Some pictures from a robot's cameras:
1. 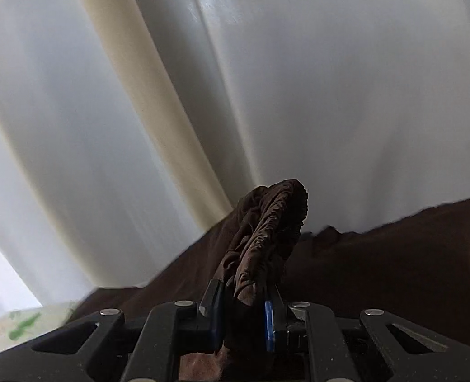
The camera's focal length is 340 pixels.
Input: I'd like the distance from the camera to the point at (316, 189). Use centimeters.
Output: approximately 38.0 centimetres
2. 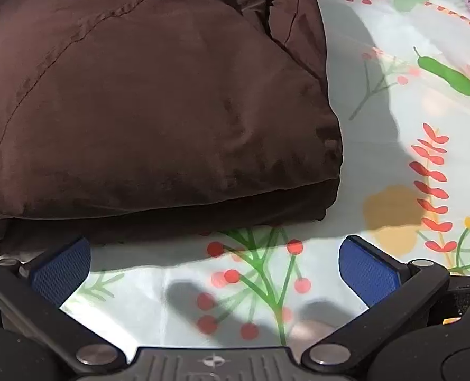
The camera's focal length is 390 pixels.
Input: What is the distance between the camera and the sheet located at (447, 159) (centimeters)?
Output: approximately 29.8 centimetres
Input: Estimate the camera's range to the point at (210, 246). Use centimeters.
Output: approximately 25.1 centimetres
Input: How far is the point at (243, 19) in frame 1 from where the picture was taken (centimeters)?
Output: approximately 30.5 centimetres
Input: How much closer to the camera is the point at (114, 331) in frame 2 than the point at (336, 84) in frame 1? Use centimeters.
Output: 10.9 centimetres
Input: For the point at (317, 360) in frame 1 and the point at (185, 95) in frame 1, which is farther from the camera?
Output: the point at (185, 95) in frame 1
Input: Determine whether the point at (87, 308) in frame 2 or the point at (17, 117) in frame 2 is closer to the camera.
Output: the point at (17, 117) in frame 2
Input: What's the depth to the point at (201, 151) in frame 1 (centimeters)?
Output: approximately 35.9 centimetres
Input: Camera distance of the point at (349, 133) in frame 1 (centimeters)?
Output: approximately 34.8 centimetres
